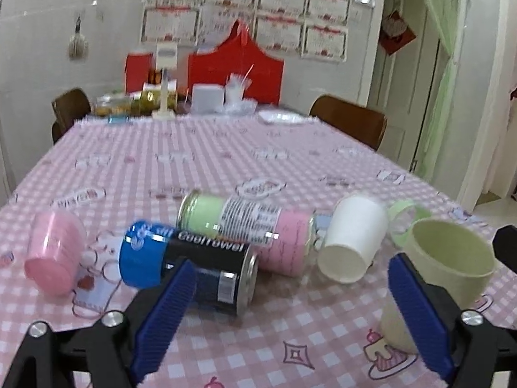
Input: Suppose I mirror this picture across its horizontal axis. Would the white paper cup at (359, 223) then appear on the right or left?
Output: right
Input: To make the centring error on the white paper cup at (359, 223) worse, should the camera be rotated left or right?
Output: left
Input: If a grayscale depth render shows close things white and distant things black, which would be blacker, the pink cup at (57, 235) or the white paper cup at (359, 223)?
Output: the white paper cup
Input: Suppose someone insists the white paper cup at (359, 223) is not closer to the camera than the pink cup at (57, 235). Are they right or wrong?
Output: right
